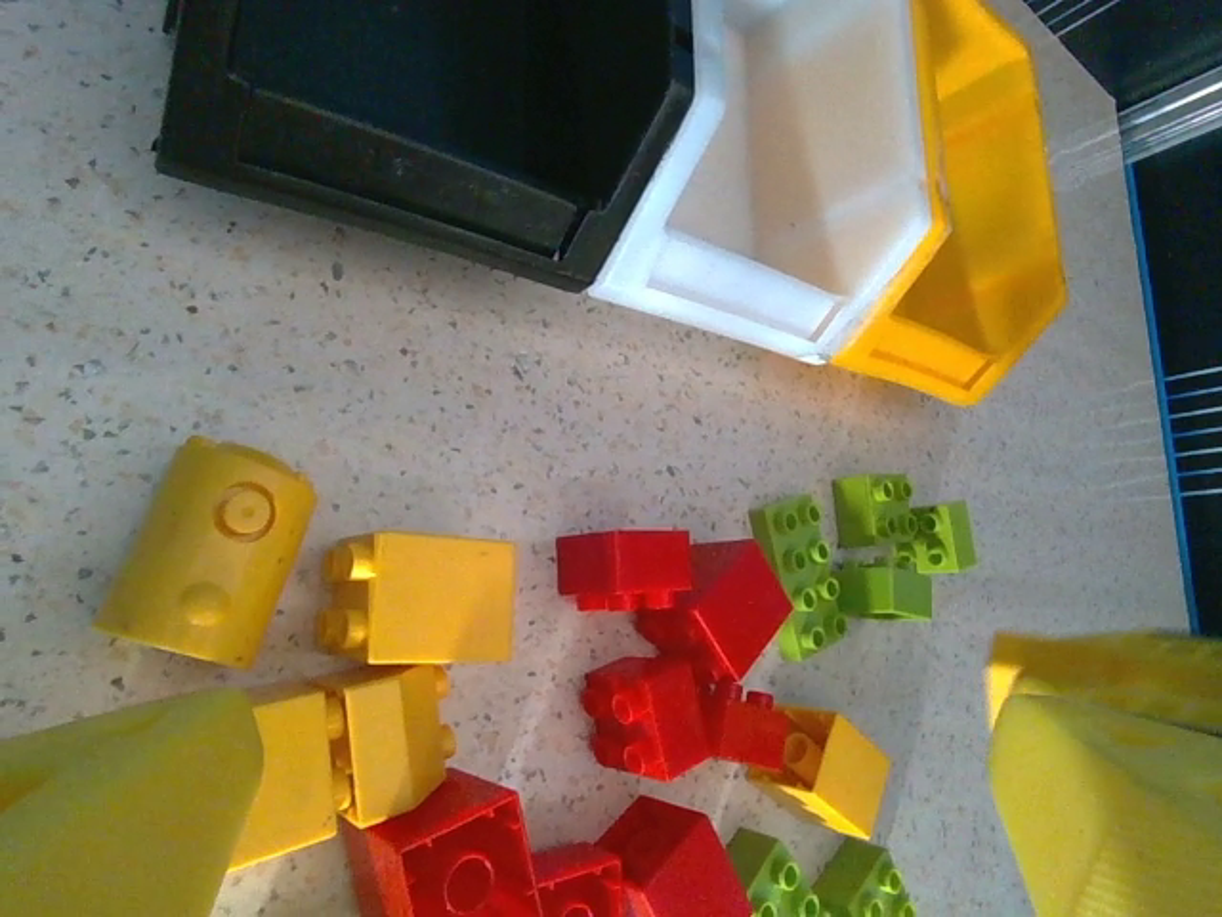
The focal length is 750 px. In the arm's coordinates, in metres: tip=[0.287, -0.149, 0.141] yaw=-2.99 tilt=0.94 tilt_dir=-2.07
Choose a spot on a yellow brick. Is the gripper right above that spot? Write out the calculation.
Yellow brick: pixel (413, 597)
Where the gripper would land: (340, 683)
Gap right in the image ~ 0.015 m
Gap up in the image ~ 0.021 m
Image right, in the arm's axes = (cos(yaw), sin(yaw)) = (cos(-2.99), sin(-2.99)) = (-0.989, -0.151)
Image up, in the arm's axes = (-sin(yaw), cos(yaw)) = (0.151, -0.989)
Move = gap right * image right + gap up * image up = 0.015 * (-0.989, -0.151) + 0.021 * (0.151, -0.989) = (-0.012, -0.023) m
Goal = tip + move = (0.287, -0.149) + (-0.012, -0.023) = (0.275, -0.172) m
Length of the move = sqrt((-0.012)**2 + (-0.023)**2) = 0.026 m
Lined up (within 0.02 m)? 0.026 >= 0.02, so no
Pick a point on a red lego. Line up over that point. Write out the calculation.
Red lego: pixel (447, 858)
Where the gripper would land: (340, 683)
Gap right in the image ~ 0.024 m
Gap up in the image ~ -0.039 m
Image right, in the arm's axes = (cos(yaw), sin(yaw)) = (cos(-2.99), sin(-2.99)) = (-0.989, -0.151)
Image up, in the arm's axes = (-sin(yaw), cos(yaw)) = (0.151, -0.989)
Move = gap right * image right + gap up * image up = 0.024 * (-0.989, -0.151) + (-0.039) * (0.151, -0.989) = (-0.030, 0.035) m
Goal = tip + move = (0.287, -0.149) + (-0.030, 0.035) = (0.257, -0.114) m
Length of the move = sqrt((-0.030)**2 + 0.035**2) = 0.046 m
Already lined up (within 0.02 m)? 0.046 >= 0.02, so no
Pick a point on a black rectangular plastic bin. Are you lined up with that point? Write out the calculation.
Black rectangular plastic bin: pixel (493, 132)
Where the gripper would land: (340, 683)
Gap right in the image ~ 0.043 m
Gap up in the image ~ 0.177 m
Image right, in the arm's axes = (cos(yaw), sin(yaw)) = (cos(-2.99), sin(-2.99)) = (-0.989, -0.151)
Image up, in the arm's axes = (-sin(yaw), cos(yaw)) = (0.151, -0.989)
Move = gap right * image right + gap up * image up = 0.043 * (-0.989, -0.151) + 0.177 * (0.151, -0.989) = (-0.016, -0.182) m
Goal = tip + move = (0.287, -0.149) + (-0.016, -0.182) = (0.271, -0.331) m
Length of the move = sqrt((-0.016)**2 + (-0.182)**2) = 0.183 m
Lined up (within 0.02 m)? 0.183 >= 0.02, so no
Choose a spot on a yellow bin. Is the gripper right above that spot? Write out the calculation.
Yellow bin: pixel (990, 291)
Where the gripper would land: (340, 683)
Gap right in the image ~ 0.298 m
Gap up in the image ~ 0.178 m
Image right, in the arm's axes = (cos(yaw), sin(yaw)) = (cos(-2.99), sin(-2.99)) = (-0.989, -0.151)
Image up, in the arm's axes = (-sin(yaw), cos(yaw)) = (0.151, -0.989)
Move = gap right * image right + gap up * image up = 0.298 * (-0.989, -0.151) + 0.178 * (0.151, -0.989) = (-0.268, -0.221) m
Goal = tip + move = (0.287, -0.149) + (-0.268, -0.221) = (0.019, -0.370) m
Length of the move = sqrt((-0.268)**2 + (-0.221)**2) = 0.347 m
Lined up (within 0.02 m)? 0.347 >= 0.02, so no
